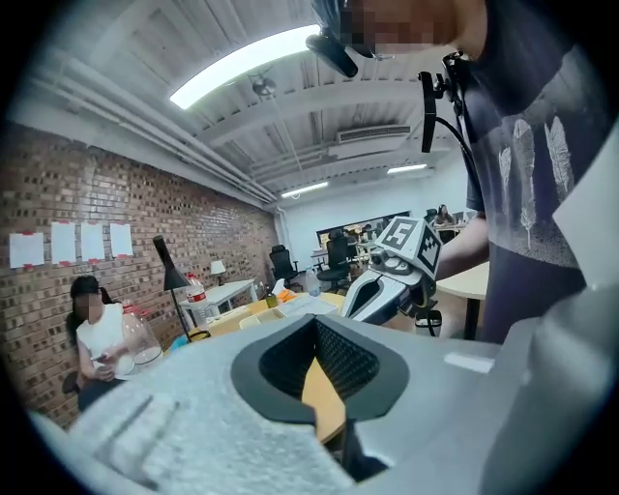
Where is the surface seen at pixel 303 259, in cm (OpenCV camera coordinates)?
(-27.0, 51.3, 497.9)

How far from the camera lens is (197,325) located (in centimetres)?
64.9

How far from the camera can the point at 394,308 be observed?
16.9cm

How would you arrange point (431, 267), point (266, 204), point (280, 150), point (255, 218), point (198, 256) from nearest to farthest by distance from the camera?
point (431, 267)
point (198, 256)
point (280, 150)
point (255, 218)
point (266, 204)

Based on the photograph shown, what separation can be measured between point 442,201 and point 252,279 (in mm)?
5575

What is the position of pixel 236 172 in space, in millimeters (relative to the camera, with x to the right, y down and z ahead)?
(-1372, -1331, 2359)

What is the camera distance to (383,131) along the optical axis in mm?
2124

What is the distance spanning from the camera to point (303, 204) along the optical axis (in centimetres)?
491.5

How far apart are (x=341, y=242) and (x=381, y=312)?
8.854 ft

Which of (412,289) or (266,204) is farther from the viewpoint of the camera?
(266,204)

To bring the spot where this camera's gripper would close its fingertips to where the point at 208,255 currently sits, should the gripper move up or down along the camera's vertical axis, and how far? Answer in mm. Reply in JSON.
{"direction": "down", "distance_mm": 115}

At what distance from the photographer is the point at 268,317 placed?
1.622ft

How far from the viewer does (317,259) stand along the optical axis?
349.6 centimetres

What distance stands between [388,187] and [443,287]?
15.800 feet

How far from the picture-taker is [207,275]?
1848mm

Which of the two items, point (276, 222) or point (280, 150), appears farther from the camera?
point (276, 222)

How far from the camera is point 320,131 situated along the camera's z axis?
232.9 cm

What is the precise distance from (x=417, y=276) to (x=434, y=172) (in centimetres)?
595.2

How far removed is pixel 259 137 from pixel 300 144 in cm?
85.4

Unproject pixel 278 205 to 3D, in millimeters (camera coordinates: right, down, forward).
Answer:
(-1094, -1306, 4687)

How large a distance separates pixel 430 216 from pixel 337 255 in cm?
304.8

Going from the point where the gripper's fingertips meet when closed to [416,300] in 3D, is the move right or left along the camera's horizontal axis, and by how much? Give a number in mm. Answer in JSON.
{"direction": "right", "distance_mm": 148}

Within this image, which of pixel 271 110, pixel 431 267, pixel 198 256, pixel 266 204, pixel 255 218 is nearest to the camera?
pixel 431 267

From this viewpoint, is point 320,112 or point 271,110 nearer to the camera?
point 271,110

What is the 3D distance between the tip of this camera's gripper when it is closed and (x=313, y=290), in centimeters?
65.8

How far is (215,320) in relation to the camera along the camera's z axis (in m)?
0.599

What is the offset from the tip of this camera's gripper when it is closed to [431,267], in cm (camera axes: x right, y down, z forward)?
(15.7, -2.2, 5.6)
